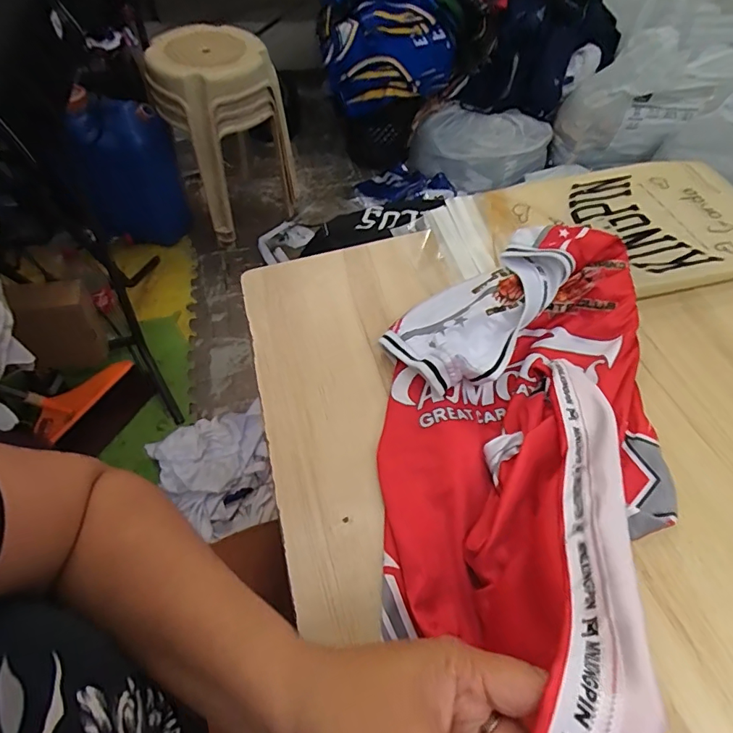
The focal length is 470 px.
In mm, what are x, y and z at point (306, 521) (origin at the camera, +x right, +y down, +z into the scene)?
(-55, 141, 429)

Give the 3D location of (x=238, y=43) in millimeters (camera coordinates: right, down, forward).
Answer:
(-351, -886, 1296)

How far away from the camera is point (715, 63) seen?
1476 mm

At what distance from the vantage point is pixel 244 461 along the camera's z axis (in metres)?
1.098

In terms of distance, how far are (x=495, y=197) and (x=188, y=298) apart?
1.027 meters

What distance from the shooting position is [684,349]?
512mm

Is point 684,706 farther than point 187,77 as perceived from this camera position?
No

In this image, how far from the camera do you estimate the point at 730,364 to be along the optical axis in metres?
0.507

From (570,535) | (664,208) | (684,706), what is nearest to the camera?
(570,535)

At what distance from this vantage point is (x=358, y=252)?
0.619 m

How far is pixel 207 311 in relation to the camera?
1.419m

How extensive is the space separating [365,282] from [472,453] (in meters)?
0.263

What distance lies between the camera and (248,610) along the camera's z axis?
242 millimetres

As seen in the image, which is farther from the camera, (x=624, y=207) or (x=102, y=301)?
(x=102, y=301)

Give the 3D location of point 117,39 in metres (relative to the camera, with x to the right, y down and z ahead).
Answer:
(-0.793, -1.043, 1.506)

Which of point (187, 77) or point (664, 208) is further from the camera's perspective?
point (187, 77)

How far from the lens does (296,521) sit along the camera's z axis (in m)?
0.431

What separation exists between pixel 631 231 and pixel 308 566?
21.25 inches

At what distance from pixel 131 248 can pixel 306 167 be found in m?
0.733

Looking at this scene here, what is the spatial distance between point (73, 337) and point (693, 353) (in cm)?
117.5

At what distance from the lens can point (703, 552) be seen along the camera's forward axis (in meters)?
0.403

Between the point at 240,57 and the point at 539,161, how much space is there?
3.543ft

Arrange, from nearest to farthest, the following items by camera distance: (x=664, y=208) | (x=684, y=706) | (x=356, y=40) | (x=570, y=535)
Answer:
1. (x=570, y=535)
2. (x=684, y=706)
3. (x=664, y=208)
4. (x=356, y=40)
